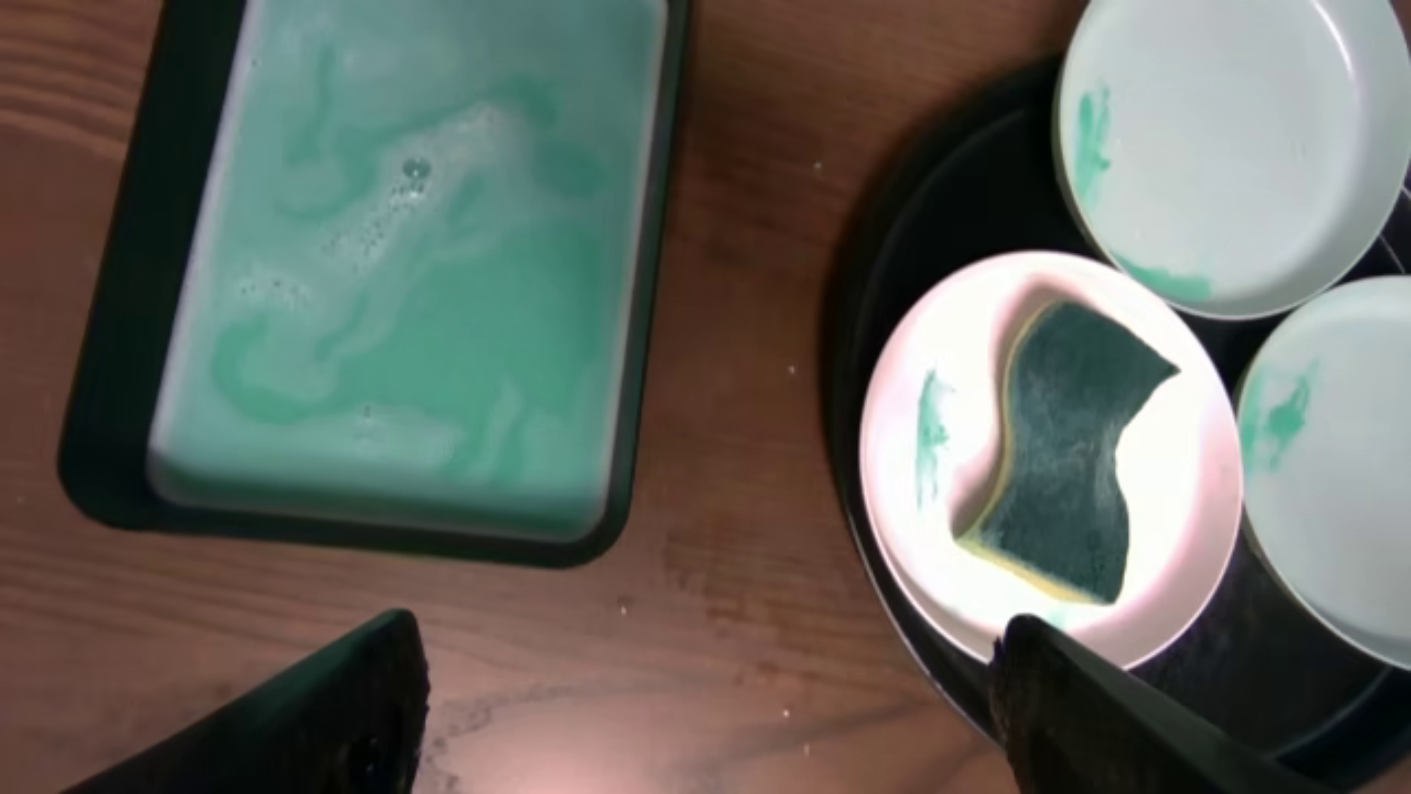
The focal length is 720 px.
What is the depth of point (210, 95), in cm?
28.2
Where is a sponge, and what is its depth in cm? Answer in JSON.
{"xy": [1085, 373], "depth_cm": 29.9}
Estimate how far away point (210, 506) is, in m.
0.267
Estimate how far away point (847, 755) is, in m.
0.301
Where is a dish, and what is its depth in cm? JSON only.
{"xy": [1178, 451], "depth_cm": 33.1}
